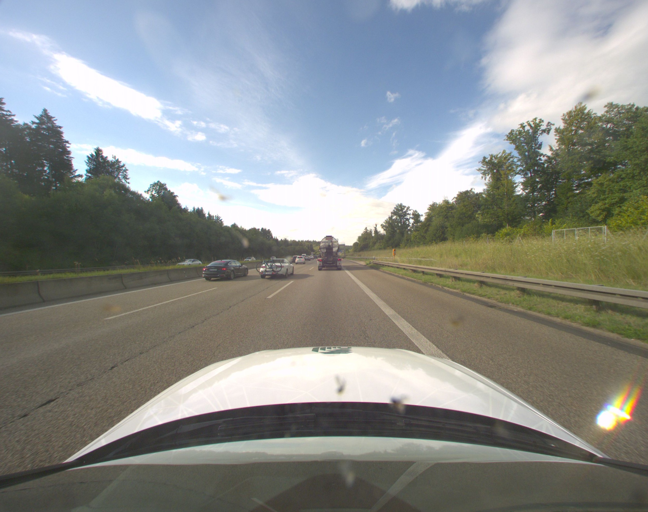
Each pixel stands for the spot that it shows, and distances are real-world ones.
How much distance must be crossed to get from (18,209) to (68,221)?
17.9 ft

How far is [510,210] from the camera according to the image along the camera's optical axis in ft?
201

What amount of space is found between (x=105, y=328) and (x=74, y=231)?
3777 centimetres

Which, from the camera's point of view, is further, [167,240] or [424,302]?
[167,240]

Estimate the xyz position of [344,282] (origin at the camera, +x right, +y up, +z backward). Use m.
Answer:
(0.89, -1.54, -13.81)

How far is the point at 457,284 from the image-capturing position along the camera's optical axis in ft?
34.0

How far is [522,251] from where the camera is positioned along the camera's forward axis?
1382 cm

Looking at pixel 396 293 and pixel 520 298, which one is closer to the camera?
pixel 520 298

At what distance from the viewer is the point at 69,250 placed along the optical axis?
33.6 meters

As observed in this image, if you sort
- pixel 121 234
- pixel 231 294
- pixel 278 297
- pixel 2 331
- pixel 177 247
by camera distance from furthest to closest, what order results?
pixel 177 247 > pixel 121 234 > pixel 231 294 > pixel 278 297 > pixel 2 331

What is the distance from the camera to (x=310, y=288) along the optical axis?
11.3m

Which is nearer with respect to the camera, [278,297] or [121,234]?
[278,297]

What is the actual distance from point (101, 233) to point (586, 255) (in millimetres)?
48467

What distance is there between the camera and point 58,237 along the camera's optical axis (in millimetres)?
30245

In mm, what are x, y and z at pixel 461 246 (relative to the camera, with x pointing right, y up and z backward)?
(12765, 737, -23306)

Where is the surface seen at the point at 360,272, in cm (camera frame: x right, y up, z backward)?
(276, -152, -2097)

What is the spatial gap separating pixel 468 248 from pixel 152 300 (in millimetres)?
22647

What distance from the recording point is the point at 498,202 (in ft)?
216

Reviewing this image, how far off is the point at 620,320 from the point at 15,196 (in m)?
51.7

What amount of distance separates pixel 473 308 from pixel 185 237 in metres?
58.4

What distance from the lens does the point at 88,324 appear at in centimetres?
572

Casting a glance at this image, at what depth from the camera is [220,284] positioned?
46.2 feet

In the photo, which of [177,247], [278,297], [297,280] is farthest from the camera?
[177,247]
